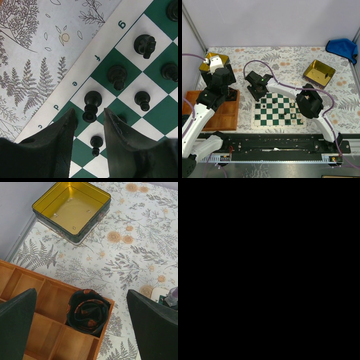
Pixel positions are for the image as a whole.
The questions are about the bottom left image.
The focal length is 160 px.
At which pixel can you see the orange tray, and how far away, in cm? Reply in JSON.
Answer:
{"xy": [0, 282], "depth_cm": 42.0}

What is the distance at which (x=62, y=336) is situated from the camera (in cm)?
37.0

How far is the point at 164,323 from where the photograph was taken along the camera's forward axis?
8.2cm

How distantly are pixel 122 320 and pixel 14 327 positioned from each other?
32.6 centimetres

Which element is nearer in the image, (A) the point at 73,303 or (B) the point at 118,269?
(A) the point at 73,303

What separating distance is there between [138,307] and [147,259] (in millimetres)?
352

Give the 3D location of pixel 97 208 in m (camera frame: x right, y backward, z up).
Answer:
(0.027, -0.505, 0.198)

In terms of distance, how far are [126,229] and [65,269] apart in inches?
8.57

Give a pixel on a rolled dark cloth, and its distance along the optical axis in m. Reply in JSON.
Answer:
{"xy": [88, 310], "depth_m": 0.347}

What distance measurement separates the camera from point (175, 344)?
0.073m

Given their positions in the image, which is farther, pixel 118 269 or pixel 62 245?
pixel 62 245

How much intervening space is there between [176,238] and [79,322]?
364 mm

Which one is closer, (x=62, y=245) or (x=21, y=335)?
(x=21, y=335)

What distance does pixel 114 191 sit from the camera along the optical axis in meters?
0.532

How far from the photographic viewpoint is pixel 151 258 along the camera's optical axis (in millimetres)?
445

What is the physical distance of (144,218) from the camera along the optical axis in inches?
19.39

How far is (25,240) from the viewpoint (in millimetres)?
474

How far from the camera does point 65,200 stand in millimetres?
523

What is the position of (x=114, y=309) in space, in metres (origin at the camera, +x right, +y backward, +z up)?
(0.062, -0.398, -0.096)

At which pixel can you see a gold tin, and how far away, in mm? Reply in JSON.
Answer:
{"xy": [90, 228], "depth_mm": 461}
